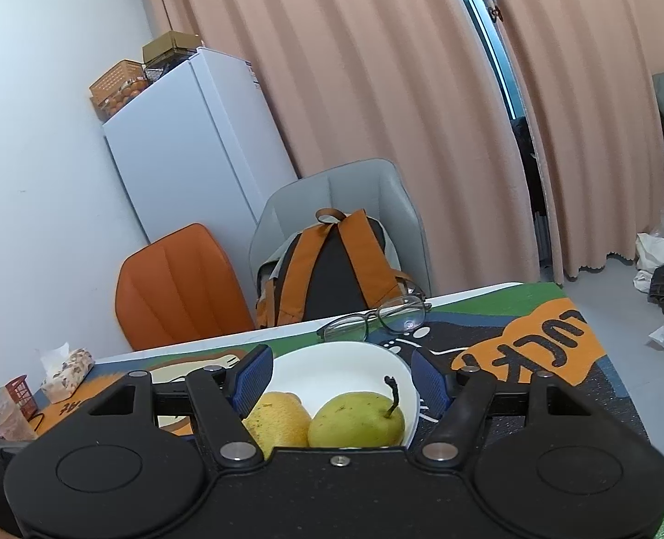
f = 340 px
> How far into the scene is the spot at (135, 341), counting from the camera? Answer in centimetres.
Roughly 104.0cm from the viewpoint.
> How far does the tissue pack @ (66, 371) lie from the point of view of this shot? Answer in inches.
Close to 21.9in.
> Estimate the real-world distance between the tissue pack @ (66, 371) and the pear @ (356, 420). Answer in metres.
Approximately 0.707m.
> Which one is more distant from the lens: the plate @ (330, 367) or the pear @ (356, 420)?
The plate, it's more distant.
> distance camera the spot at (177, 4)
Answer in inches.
The depth is 48.6in.
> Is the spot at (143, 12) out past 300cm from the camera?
No.
